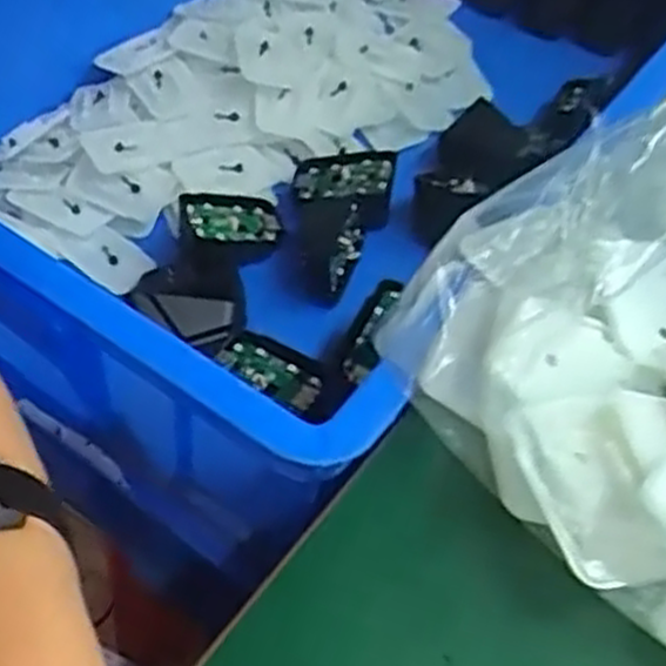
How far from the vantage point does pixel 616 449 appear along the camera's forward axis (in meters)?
0.34

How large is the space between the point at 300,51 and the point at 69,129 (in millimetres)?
171

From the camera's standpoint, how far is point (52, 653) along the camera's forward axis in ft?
0.74

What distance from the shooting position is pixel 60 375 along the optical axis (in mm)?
412

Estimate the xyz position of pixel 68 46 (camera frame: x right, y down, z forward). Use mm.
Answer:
(-413, -446, 1379)

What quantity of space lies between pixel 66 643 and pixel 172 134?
434 millimetres

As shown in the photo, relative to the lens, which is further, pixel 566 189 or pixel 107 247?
pixel 107 247

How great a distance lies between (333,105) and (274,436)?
34.9cm

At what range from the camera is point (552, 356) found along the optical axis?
35.8 centimetres

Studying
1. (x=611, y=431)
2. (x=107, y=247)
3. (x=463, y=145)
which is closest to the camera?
(x=611, y=431)

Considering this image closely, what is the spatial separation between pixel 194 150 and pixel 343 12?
6.92 inches

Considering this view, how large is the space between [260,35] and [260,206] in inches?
5.62

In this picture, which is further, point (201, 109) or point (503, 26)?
point (503, 26)

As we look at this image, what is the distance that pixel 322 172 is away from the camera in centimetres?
60.5

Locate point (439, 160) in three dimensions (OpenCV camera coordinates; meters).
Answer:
(0.072, -0.122, 0.672)

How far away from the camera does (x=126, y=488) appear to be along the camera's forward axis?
0.47 meters

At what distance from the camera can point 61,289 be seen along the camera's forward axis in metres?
0.38

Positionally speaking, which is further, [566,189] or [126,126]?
[126,126]

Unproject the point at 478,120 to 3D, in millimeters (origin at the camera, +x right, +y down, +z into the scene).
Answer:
(94, -142, 644)

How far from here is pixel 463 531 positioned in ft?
1.07

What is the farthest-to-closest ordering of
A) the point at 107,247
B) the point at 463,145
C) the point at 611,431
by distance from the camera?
the point at 463,145 → the point at 107,247 → the point at 611,431

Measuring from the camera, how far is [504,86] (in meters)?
0.77

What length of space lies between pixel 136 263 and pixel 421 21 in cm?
29.1
